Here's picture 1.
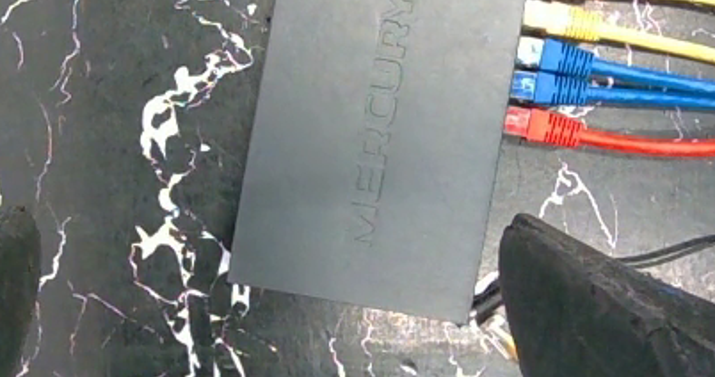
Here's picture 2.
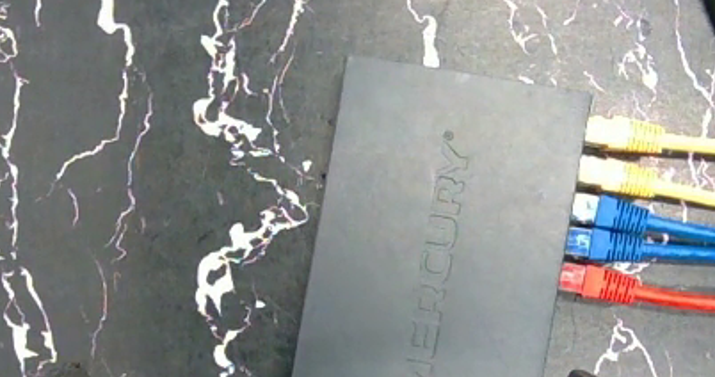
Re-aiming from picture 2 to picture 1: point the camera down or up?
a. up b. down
b. down
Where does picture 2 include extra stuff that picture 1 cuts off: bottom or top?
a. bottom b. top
b. top
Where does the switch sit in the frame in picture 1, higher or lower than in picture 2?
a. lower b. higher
b. higher
